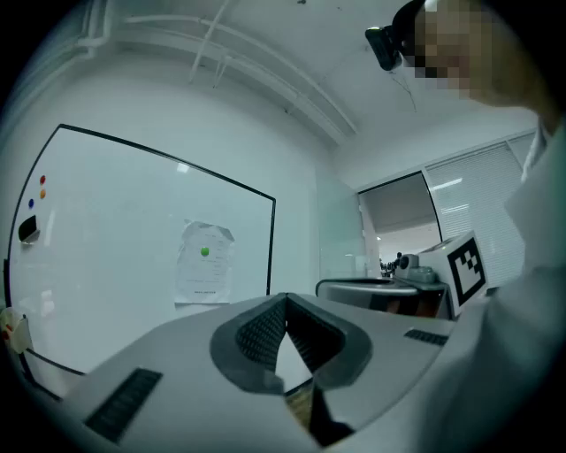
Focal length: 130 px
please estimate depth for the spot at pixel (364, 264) 1.45 m
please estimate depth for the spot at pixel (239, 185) 0.61 m
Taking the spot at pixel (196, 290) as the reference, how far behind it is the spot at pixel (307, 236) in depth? 0.95 m
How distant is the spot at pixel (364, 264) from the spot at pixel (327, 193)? 1.00 m
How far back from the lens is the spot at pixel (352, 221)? 1.46 m
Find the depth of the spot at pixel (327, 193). 1.25 m
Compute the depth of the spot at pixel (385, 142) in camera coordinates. 1.47 m
